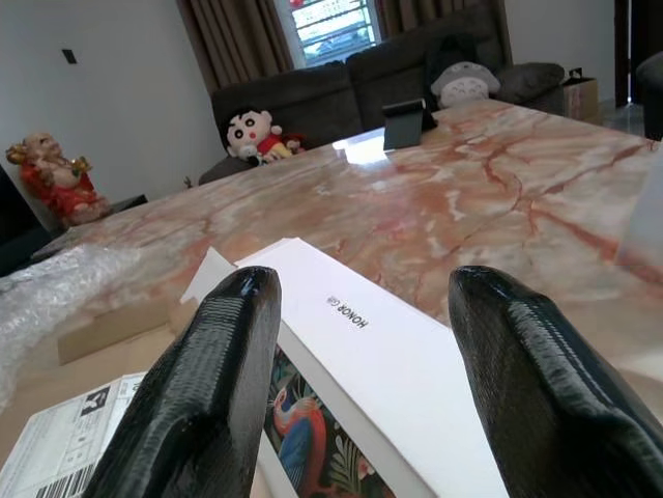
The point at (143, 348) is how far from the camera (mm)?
326 mm
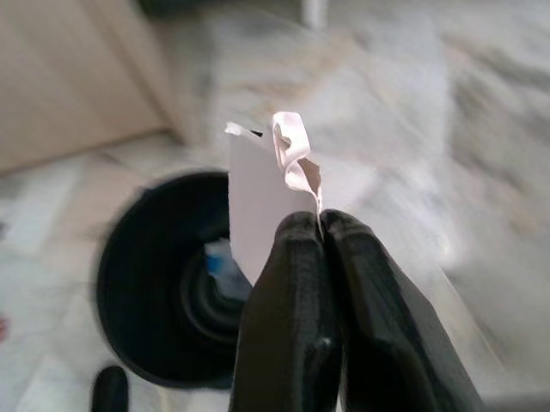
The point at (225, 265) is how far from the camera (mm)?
738 mm
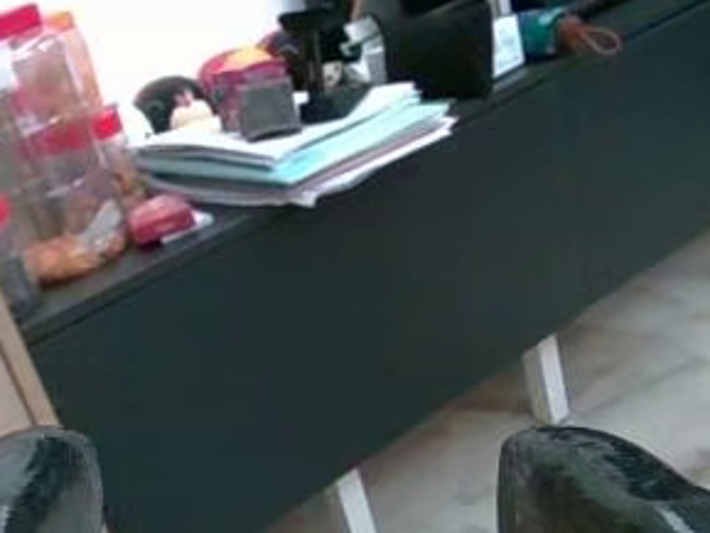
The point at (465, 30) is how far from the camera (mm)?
1194 mm
